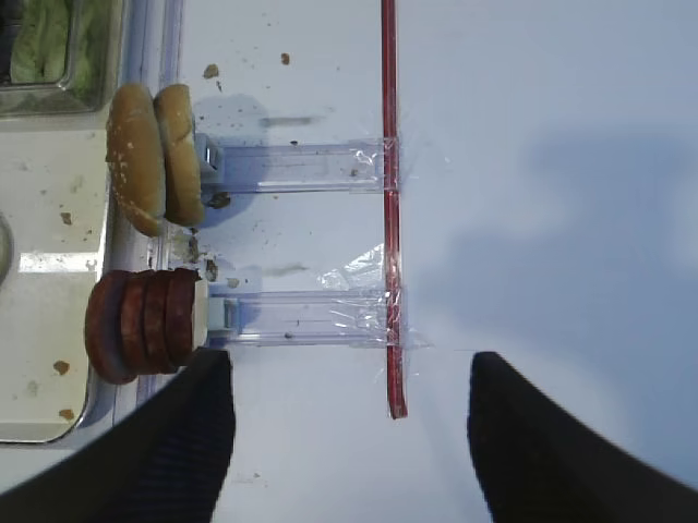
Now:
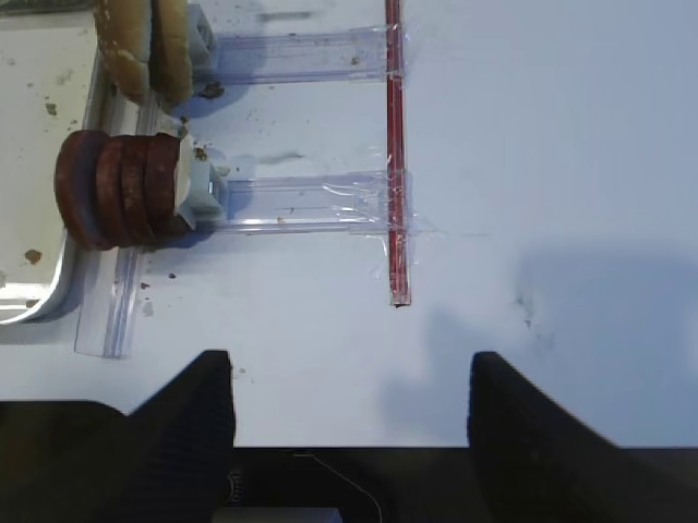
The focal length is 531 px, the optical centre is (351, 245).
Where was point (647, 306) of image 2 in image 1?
[615, 422]
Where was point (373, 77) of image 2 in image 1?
[371, 191]
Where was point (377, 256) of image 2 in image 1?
[376, 368]
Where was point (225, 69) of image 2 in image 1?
[231, 178]
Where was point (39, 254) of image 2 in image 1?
[67, 365]
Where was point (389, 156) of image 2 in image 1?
[387, 272]
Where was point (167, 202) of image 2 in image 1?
[186, 342]
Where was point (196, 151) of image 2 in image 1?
[207, 264]
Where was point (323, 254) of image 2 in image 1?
[327, 367]
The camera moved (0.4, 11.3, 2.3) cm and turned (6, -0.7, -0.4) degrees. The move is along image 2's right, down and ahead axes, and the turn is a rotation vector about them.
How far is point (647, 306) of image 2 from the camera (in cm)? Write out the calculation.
Same point in image 1: (615, 422)
Lens distortion: small
Without the rotation = (615, 422) rotated by (-6, 0.7, 0.4) degrees = (633, 490)
Shift in y = 490 − 306 = 184 px
Pixels from centre = 490 − 245 = 245 px
Depth = (focal length × move down − pixels from centre × move ahead) ÷ shift = (531 × 11.3 − 245 × 2.3) ÷ 184 = (6000.3 − 563.5) ÷ 184 = 5436.8 ÷ 184 = 29.5 cm
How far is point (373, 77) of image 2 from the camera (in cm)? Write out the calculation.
Same point in image 1: (371, 191)
Lens distortion: small
Without the rotation = (371, 191) rotated by (-6, 0.7, 0.4) degrees = (378, 247)
Shift in y = 247 − 77 = 170 px
Pixels from centre = 247 − 245 = 2 px
Depth = (focal length × move down − pixels from centre × move ahead) ÷ shift = (531 × 11.3 − 2 × 2.3) ÷ 170 = (6000.3 − 4.6) ÷ 170 = 5995.7 ÷ 170 = 35.3 cm
